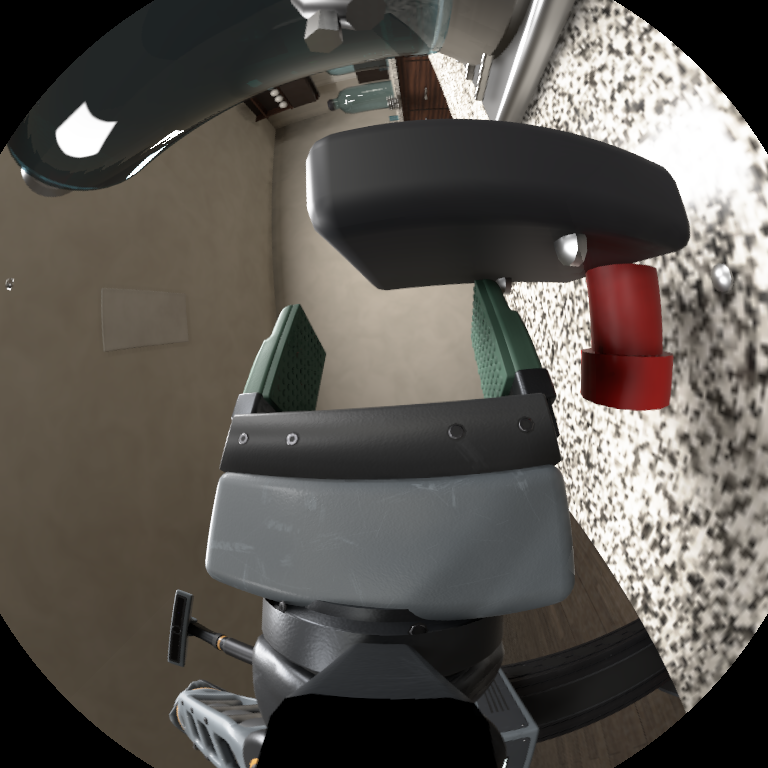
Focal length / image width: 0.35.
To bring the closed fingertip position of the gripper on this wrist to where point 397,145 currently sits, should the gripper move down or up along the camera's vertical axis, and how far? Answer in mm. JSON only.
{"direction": "up", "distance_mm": 17}

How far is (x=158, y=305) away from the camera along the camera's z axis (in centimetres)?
158.7

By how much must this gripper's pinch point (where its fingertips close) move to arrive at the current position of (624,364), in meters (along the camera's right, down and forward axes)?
(0.080, 0.024, -0.061)

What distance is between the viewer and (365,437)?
0.07 metres

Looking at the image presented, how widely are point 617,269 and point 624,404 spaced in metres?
0.05

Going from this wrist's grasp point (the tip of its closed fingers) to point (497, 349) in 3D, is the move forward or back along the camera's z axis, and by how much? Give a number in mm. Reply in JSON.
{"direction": "back", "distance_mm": 43}

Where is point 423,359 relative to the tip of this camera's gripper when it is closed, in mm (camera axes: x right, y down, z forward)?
(511, -288, 3349)

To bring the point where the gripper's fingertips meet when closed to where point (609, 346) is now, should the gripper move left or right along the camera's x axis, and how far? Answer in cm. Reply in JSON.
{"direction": "right", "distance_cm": 8.1}

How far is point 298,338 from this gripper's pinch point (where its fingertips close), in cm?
4.5

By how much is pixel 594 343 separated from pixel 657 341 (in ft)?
0.09

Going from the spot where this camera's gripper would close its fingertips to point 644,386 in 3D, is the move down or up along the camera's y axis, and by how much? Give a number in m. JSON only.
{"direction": "down", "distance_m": 0.032}

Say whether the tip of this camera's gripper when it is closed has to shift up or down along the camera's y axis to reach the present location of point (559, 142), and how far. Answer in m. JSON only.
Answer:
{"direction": "up", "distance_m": 0.022}

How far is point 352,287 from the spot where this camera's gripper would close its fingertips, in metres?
3.55

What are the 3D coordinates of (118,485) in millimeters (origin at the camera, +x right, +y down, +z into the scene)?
(-1811, 692, 1102)

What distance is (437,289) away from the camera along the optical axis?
328.2 cm

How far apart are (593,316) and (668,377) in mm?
40

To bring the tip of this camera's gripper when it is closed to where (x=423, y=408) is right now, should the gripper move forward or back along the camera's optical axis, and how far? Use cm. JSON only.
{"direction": "back", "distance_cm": 6.0}

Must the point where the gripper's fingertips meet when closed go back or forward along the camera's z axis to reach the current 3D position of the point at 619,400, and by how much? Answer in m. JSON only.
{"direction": "back", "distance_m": 0.057}

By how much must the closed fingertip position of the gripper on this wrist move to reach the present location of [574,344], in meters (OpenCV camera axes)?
(0.164, -0.003, 0.066)

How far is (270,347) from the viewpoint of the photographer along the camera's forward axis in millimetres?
104
